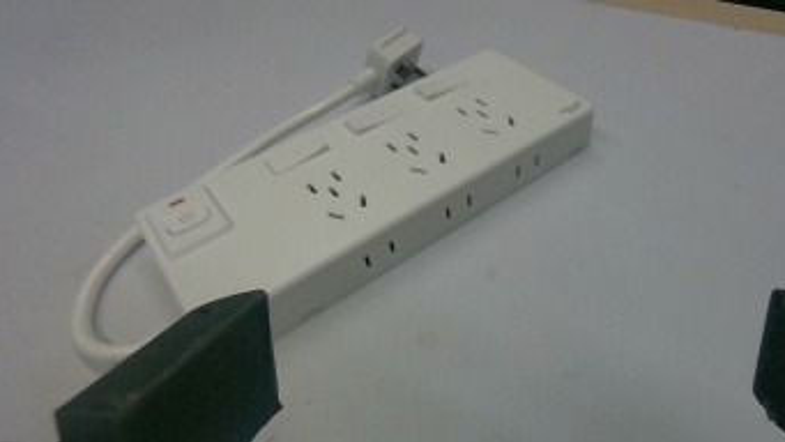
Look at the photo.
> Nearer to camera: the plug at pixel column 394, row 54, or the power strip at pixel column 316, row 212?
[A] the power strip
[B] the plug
A
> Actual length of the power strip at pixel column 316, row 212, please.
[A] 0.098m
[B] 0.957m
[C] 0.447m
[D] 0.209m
D
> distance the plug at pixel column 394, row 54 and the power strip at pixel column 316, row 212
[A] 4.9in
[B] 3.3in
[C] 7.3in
A
